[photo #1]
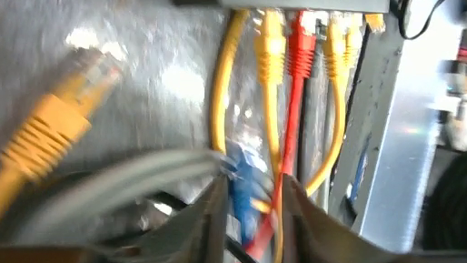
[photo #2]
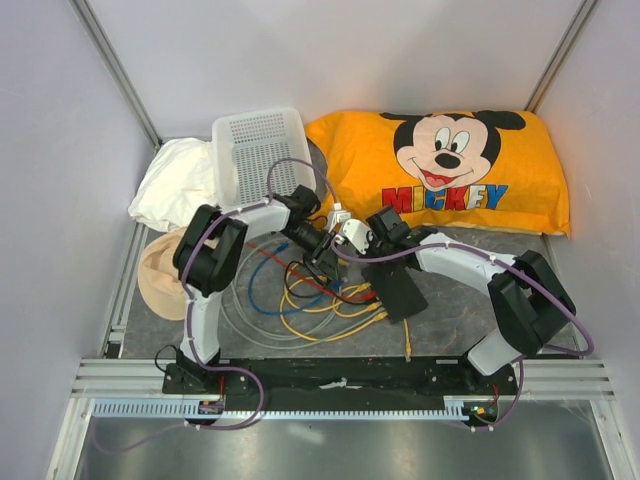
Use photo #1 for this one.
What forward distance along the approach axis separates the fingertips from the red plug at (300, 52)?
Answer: Approx. 7.4cm
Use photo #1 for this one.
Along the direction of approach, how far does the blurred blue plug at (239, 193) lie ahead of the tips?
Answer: Approx. 1.0cm
